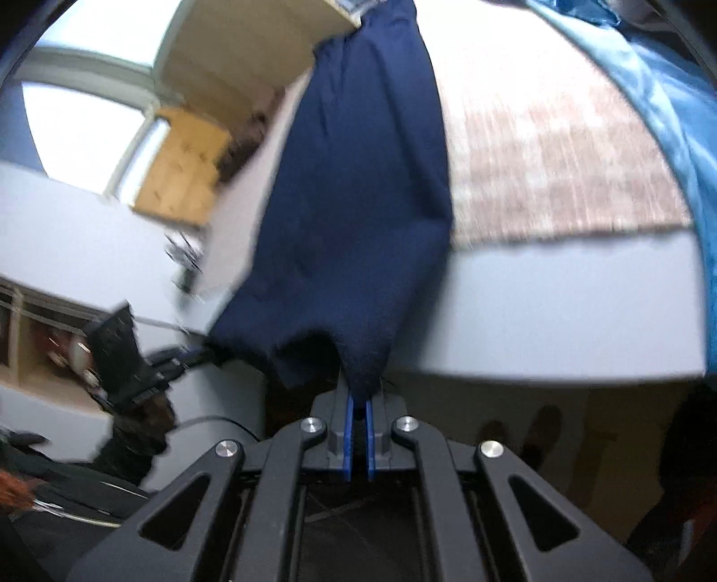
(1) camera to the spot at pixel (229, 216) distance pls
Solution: It's 18.5 inches away.
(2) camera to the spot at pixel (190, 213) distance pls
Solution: It's 24.6 inches away.
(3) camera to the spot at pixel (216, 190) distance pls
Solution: It's 25.9 inches away.
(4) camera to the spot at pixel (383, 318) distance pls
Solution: It's 4.4 inches away.
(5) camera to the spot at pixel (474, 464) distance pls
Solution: It's 2.5 inches away.
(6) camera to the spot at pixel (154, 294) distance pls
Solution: It's 23.7 inches away.
